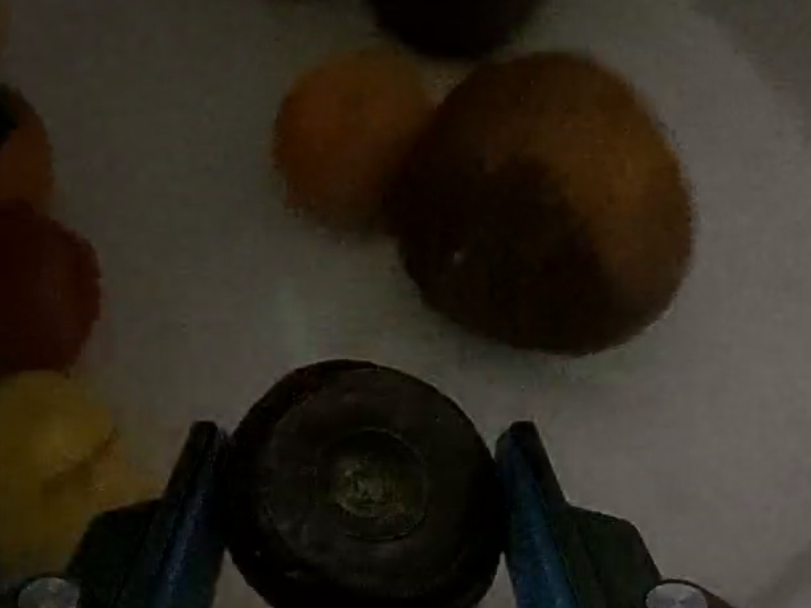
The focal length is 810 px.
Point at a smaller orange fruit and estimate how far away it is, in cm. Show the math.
Pixel: (354, 135)
Opposite edges: (304, 218), (394, 47)
Size in the image = √((394 − 304)² + (218 − 47)²) = 193 px
Actual size ≈ 5.0 cm
Depth = focal length × actual size ÷ size in the image = 810 × 5.0 ÷ 193 = 21.0 cm
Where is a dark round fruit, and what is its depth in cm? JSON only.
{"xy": [367, 507], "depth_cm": 10.4}
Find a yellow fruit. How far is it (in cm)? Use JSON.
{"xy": [36, 461], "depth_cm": 16.3}
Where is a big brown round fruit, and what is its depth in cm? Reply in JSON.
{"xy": [546, 208], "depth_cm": 15.9}
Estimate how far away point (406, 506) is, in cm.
10.5
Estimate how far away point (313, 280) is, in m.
0.211
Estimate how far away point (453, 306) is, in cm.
18.2
